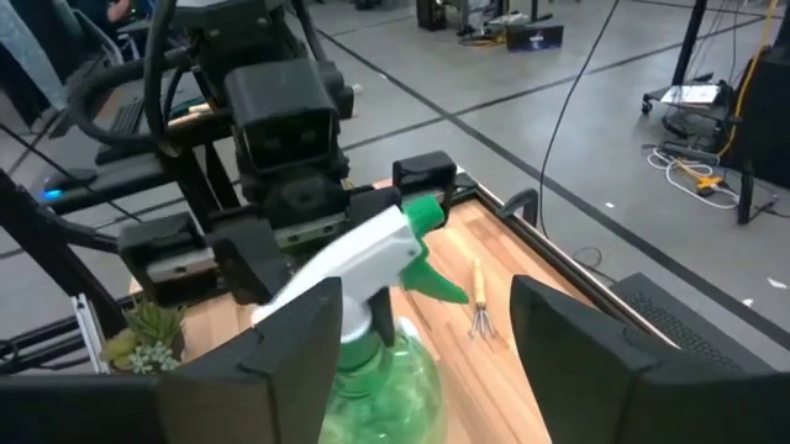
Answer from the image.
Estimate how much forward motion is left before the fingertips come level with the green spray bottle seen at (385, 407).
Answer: 60mm
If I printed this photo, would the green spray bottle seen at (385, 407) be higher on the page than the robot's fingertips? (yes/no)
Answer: No
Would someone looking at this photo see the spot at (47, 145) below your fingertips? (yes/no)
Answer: No
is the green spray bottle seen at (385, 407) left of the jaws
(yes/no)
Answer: Yes
